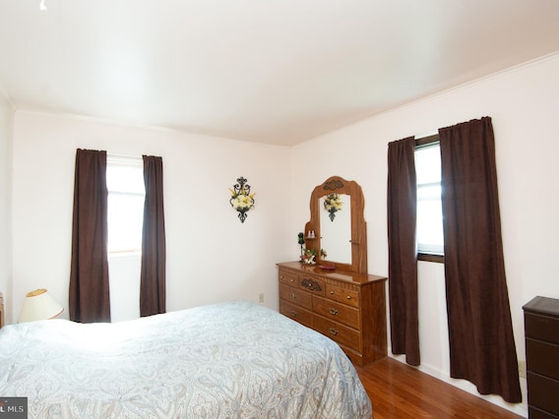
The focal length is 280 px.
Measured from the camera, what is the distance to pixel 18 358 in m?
1.51

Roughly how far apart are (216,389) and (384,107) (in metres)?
2.86

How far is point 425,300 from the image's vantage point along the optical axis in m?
2.73

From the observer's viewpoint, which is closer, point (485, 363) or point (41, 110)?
point (485, 363)

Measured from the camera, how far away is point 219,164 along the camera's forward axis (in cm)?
384

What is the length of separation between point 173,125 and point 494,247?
3.38 m

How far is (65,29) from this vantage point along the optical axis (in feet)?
5.26

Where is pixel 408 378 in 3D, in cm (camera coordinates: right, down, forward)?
(120, 157, 265)

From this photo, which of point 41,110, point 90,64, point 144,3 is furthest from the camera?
point 41,110

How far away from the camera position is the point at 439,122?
8.72 ft

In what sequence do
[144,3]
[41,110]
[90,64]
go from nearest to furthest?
[144,3], [90,64], [41,110]

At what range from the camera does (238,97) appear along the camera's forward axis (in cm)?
260

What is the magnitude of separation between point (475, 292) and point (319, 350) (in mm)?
1426

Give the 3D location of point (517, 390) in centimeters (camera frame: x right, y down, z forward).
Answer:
(174, 133, 210)

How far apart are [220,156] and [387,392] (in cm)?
320

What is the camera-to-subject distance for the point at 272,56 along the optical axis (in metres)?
1.94

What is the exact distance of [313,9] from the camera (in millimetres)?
1507

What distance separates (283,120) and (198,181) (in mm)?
1359

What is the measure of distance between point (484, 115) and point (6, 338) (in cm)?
378

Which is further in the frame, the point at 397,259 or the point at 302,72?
the point at 397,259

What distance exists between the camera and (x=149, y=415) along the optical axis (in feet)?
4.19

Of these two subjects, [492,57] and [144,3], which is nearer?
[144,3]

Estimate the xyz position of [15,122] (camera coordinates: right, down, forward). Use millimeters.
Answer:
(-2590, -854, 2719)
